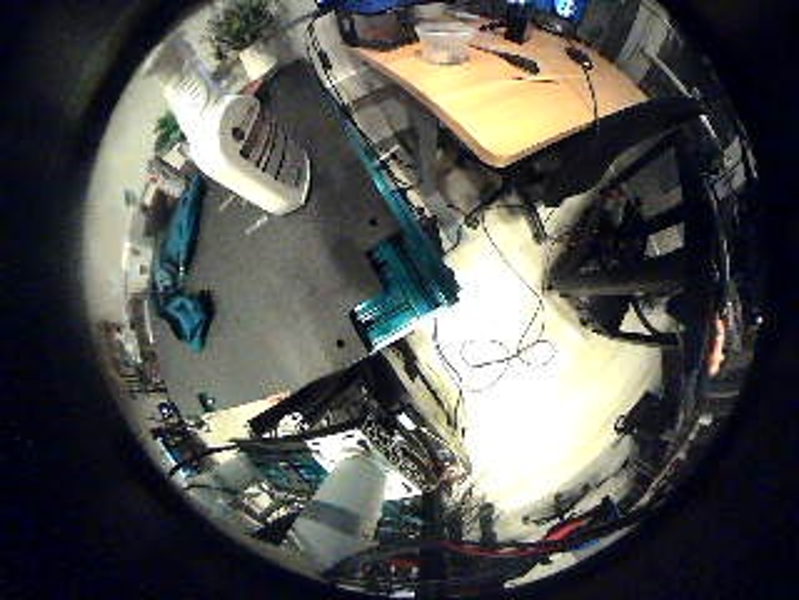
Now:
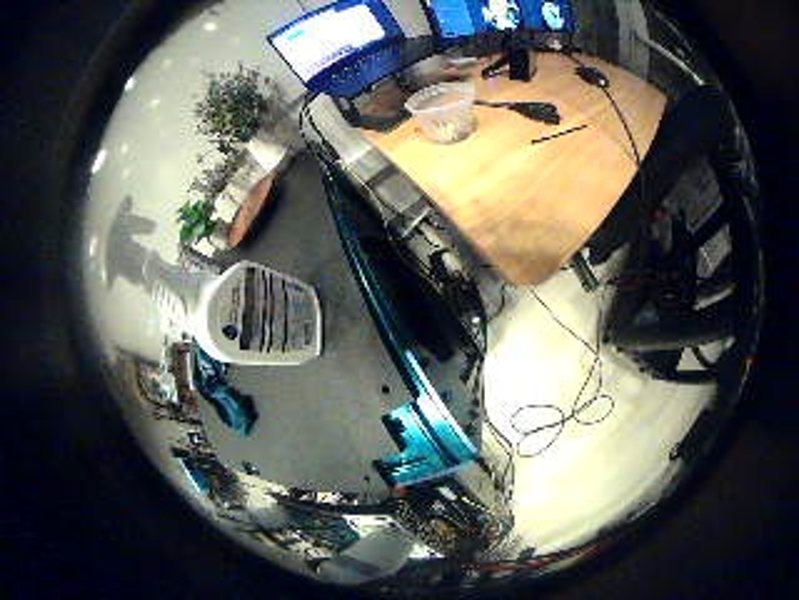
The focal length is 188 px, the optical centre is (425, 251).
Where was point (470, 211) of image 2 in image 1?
[455, 105]
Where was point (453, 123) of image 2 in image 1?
[450, 51]
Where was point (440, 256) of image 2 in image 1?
[405, 192]
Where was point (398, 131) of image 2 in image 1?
[396, 51]
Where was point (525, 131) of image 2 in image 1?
[507, 71]
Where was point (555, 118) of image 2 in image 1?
[534, 69]
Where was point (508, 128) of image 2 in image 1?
[493, 67]
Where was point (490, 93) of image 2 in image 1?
[484, 43]
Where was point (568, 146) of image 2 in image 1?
[539, 88]
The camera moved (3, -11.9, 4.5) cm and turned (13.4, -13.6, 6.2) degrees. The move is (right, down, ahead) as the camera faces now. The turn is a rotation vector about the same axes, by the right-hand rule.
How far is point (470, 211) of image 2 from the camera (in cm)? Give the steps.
Match in image 1: (455, 105)
Lens distortion: too large to triangulate
Estimated depth ≈ 22.7 cm
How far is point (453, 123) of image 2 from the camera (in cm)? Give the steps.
Match in image 1: (450, 51)
Lens distortion: too large to triangulate
Estimated depth ≈ 25.8 cm
